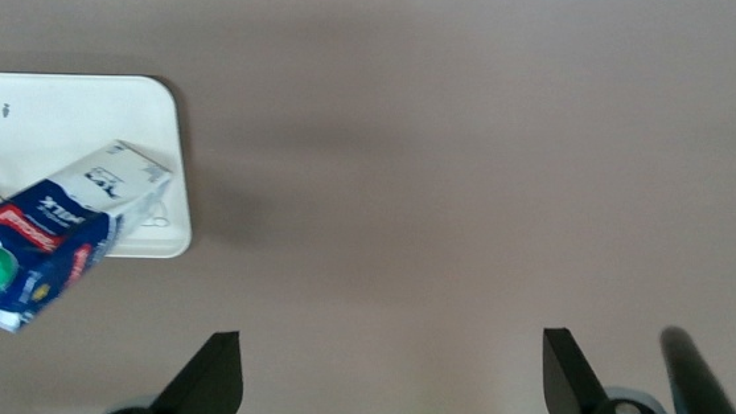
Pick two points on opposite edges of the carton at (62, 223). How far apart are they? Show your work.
Physical span ≈ 8.8 cm
Edges: (30, 185), (95, 262)
Apparent span = √((95 - 30)² + (262 - 185)²) = 101 px
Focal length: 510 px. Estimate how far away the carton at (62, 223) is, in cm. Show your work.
Depth = focal length · physical span / apparent span = 510 · 8.8 / 101 = 44.4 cm
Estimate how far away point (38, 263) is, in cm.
40.6
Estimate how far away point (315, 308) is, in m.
0.648
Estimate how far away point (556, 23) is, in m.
0.534
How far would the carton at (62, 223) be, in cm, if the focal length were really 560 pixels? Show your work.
Depth = focal length · physical span / apparent span = 560 · 8.8 / 101 = 48.8 cm
